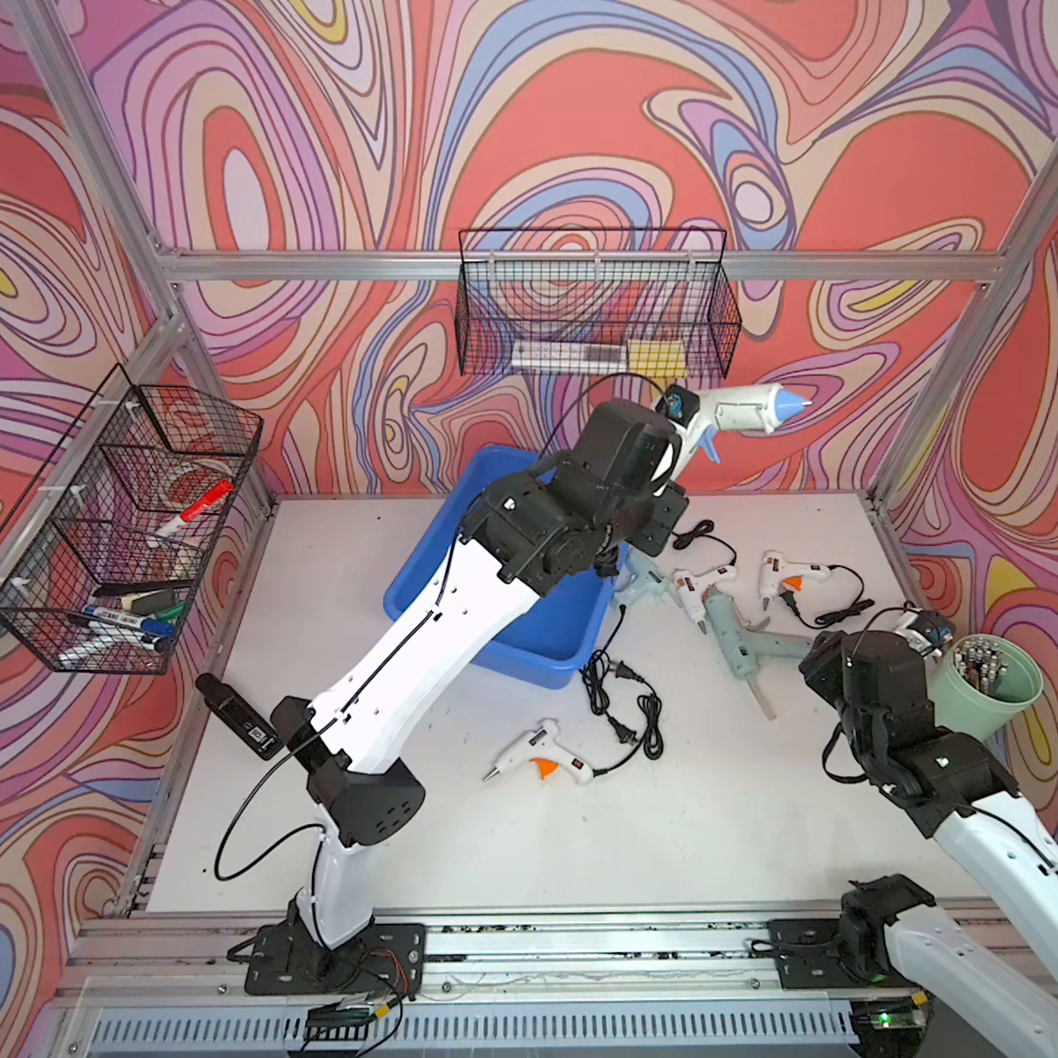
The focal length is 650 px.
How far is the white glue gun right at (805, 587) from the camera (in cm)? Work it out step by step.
Real size ≈ 16.1 cm
Edge pixels: (758, 575), (852, 599)
Size in pixels = sqrt((852 - 758)^2 + (599 - 575)^2) = 97 px
Depth = focal length * real size / size in pixels = 650 * 16.1 / 97 = 107.9 cm
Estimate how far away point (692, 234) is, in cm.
91.0
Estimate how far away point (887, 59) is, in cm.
75.9
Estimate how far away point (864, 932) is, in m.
0.66
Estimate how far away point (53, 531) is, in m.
0.69
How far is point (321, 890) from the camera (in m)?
0.59
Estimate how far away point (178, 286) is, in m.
0.93
